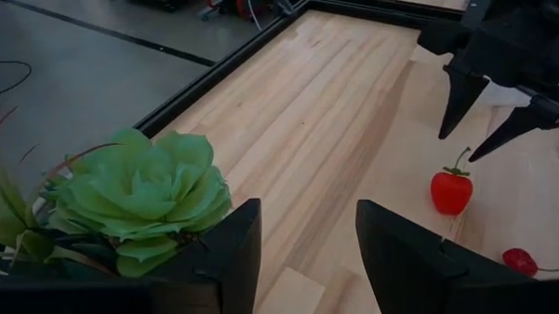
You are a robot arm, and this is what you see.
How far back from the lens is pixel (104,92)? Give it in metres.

2.143 metres

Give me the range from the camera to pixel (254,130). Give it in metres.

0.442 metres

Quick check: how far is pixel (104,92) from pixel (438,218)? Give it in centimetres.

230.0 centimetres

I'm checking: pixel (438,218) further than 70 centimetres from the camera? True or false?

false

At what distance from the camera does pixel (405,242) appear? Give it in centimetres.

7.3 centimetres

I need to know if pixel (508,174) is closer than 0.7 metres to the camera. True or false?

true

